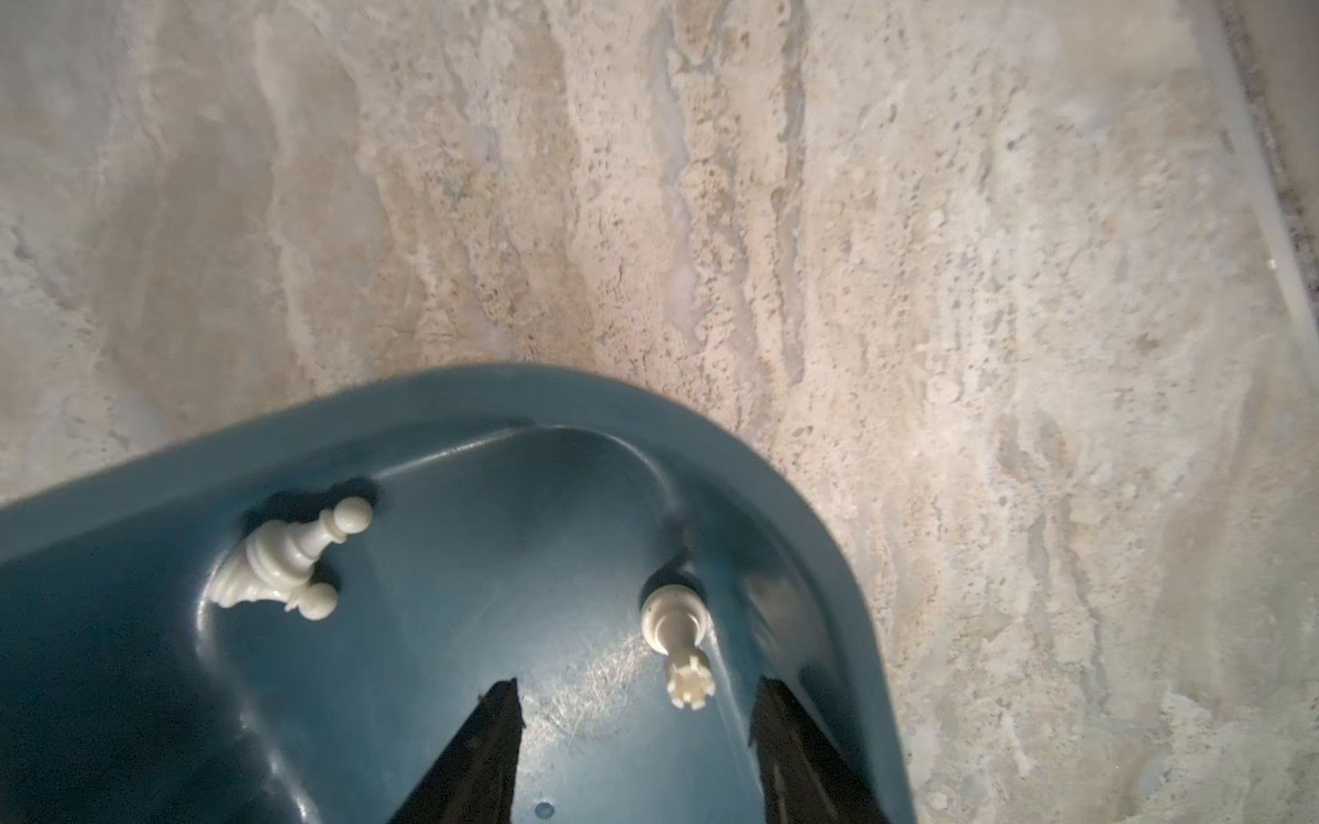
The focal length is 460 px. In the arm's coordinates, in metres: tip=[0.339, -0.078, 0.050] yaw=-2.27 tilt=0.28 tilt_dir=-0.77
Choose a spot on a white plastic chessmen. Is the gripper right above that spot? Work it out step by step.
White plastic chessmen: pixel (675, 616)
Going straight down, the gripper lands at: (627, 610)
Error right in the image ≈ 0.012 m
Error up in the image ≈ 0.001 m
Image right, in the arm's axes = (cos(yaw), sin(yaw)) = (cos(-2.27), sin(-2.27)) = (-0.644, -0.765)
Image up, in the arm's axes = (-sin(yaw), cos(yaw)) = (0.765, -0.644)
Move = error right × image right + error up × image up = 0.012 × (-0.644, -0.765) + 0.001 × (0.765, -0.644) = (-0.007, -0.010) m
Goal = tip + move = (0.339, -0.078) + (-0.007, -0.010) = (0.332, -0.088) m
Distance to move = √((-0.007)² + (-0.010)²) = 0.012 m
Lined up (within 0.02 m)? 0.012 < 0.02, so yes
